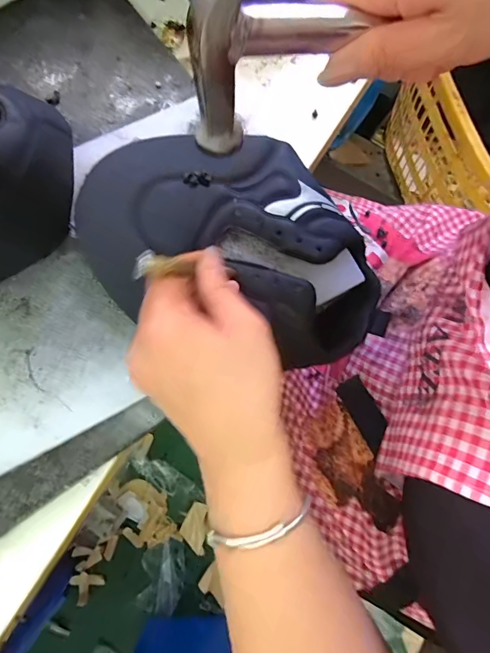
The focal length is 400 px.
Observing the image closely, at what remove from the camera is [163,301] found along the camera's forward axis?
21.5 centimetres

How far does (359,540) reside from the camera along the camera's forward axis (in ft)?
1.130

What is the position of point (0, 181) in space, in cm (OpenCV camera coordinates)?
(-12.7, -7.6, 19.7)

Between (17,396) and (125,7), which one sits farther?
(125,7)

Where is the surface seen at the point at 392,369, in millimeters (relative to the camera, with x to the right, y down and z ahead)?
(119, 32, 327)

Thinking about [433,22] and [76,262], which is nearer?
[433,22]

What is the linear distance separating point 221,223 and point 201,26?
0.460 ft

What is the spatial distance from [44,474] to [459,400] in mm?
274

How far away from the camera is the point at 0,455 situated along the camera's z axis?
267 mm

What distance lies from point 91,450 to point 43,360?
7.4cm

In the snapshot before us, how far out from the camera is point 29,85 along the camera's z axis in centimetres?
32.3

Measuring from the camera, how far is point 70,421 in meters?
0.273

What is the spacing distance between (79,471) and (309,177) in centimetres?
27.6

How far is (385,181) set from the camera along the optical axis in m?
0.850

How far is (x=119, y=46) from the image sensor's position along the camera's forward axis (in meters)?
0.330

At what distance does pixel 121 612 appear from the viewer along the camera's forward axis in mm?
989

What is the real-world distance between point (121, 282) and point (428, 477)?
215 mm

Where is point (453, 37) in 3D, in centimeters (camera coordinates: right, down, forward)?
(9.8, -13.6, 17.1)

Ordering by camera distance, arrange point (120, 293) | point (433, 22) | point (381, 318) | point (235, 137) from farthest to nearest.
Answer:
point (381, 318)
point (120, 293)
point (235, 137)
point (433, 22)

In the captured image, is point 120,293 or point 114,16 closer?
point 120,293

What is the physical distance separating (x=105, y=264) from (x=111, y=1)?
27.2 centimetres

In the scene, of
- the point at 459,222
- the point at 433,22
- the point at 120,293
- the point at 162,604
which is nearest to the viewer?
the point at 433,22

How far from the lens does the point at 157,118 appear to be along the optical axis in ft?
0.971
